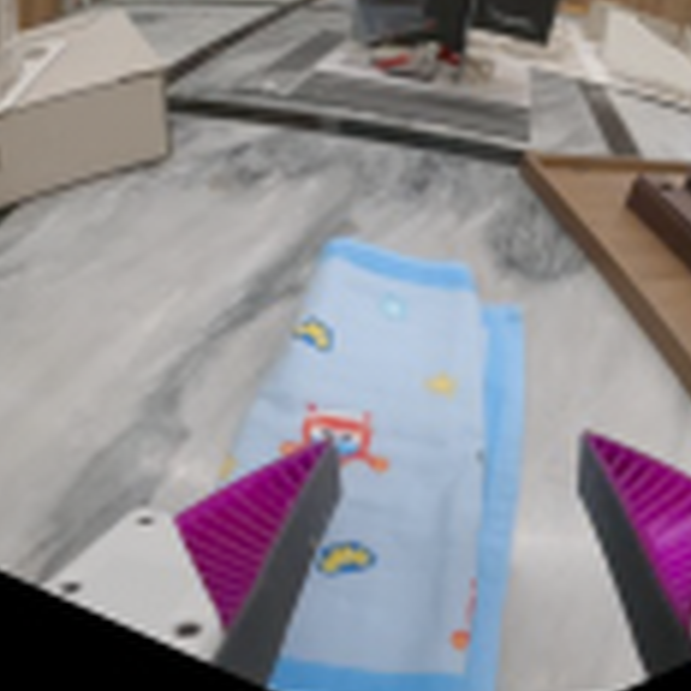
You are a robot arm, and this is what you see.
**Question:** What depth would a depth sensor at the camera report for the point at <390, 342>, in cm? No need to be exact.
**Answer:** Maybe 29 cm.

**Question:** in the picture how much farther away the point at <360, 14> is than the point at <574, 419>
In cm, please. No need to be exact.
**Answer:** The point at <360, 14> is farther by 40 cm.

**Question:** camera to the point at <318, 104> distance pls
In cm, please. No need to be exact.
**Answer:** Roughly 54 cm from the viewpoint.

**Question:** How far are the point at <360, 14> and the point at <241, 455> from each other, in cm? No need to be exact.
**Answer:** The distance is about 70 cm.

**Question:** Does the gap between the lens and the point at <241, 455> exceed 10 cm? Return a boolean.
**Answer:** true

